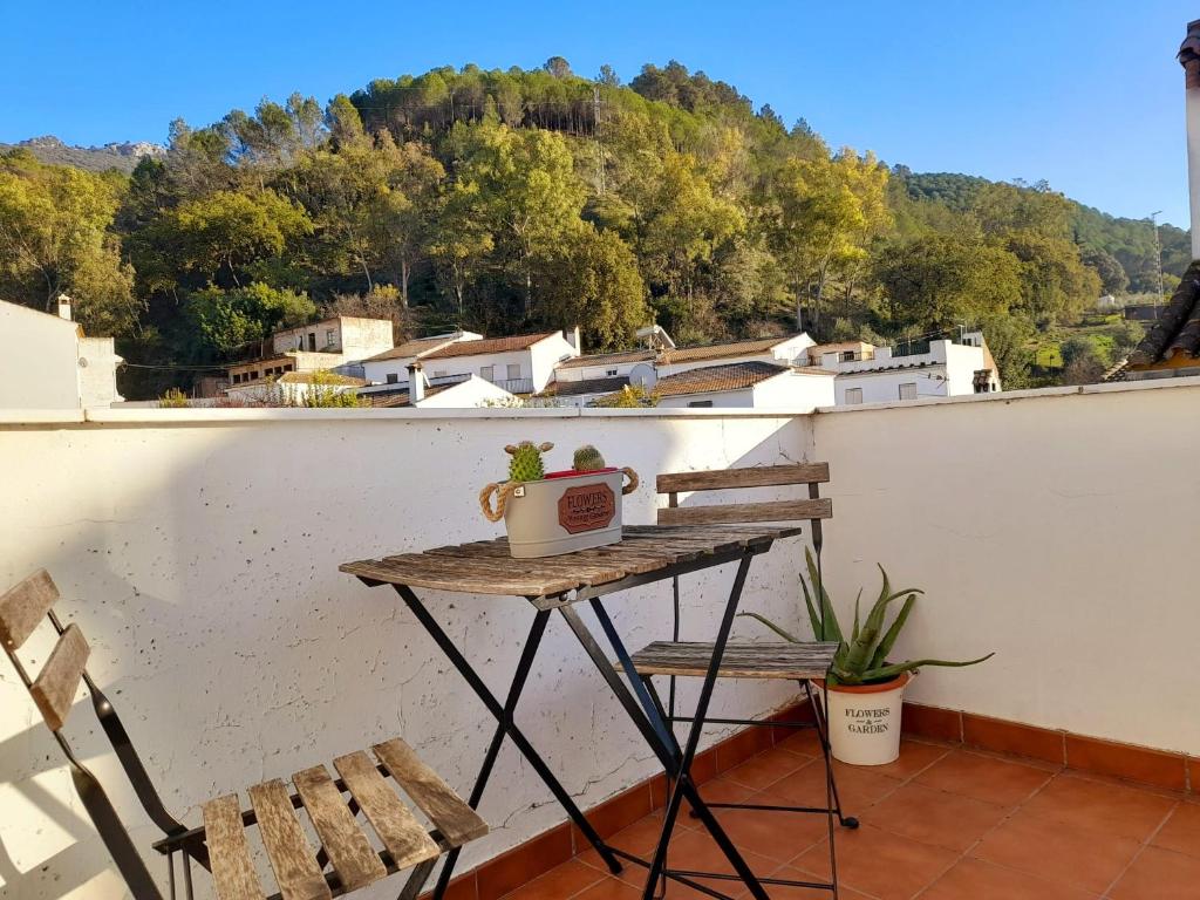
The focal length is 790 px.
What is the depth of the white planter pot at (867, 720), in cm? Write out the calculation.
Edges: (867, 685), (867, 766)
True size ≈ 26.3 cm
Size in pixels = 766 - 685 = 81 px
Depth = focal length * true size / size in pixels = 790 * 26.3 / 81 = 256.5 cm
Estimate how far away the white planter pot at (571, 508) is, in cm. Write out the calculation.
Edges: (504, 523), (622, 507)
True size ≈ 21.6 cm
Size in pixels = sqrt((622 - 504)^2 + (523 - 507)^2) = 119 px
Depth = focal length * true size / size in pixels = 790 * 21.6 / 119 = 143.4 cm
